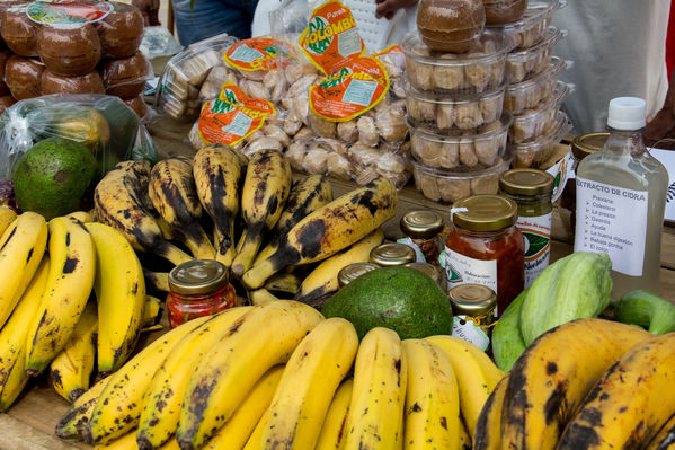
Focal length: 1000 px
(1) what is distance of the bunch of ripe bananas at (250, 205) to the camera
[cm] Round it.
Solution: 123 cm or so.
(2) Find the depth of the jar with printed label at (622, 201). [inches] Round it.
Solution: About 43 in.
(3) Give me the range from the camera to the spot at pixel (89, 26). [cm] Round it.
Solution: About 162 cm.
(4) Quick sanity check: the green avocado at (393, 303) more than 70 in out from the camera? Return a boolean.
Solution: false
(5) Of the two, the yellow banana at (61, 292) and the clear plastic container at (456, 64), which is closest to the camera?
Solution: I'd say the yellow banana.
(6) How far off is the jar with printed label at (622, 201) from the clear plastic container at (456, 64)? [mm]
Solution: About 344 mm.
